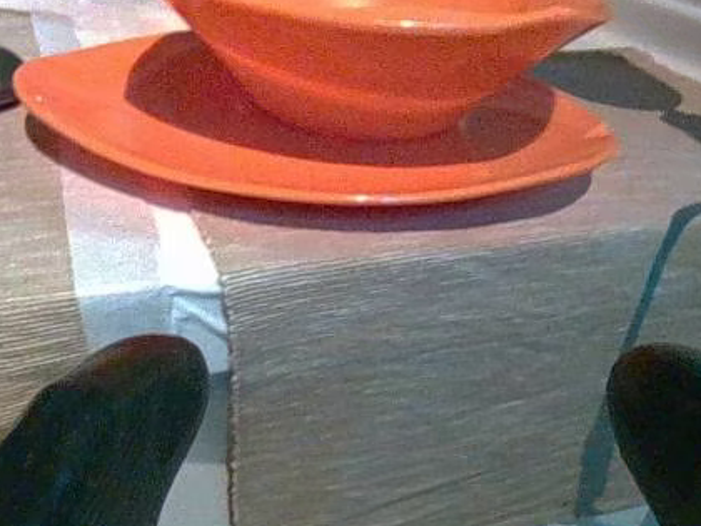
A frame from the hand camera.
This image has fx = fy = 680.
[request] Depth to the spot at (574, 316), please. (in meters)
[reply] approximately 0.248 m
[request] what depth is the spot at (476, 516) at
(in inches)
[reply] approximately 12.7 in
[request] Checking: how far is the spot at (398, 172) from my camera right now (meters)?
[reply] approximately 0.239 m
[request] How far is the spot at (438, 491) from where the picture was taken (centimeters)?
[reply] approximately 29.3 cm
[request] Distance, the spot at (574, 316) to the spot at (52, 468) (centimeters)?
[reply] approximately 21.5 cm
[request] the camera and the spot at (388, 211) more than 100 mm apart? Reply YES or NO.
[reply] YES
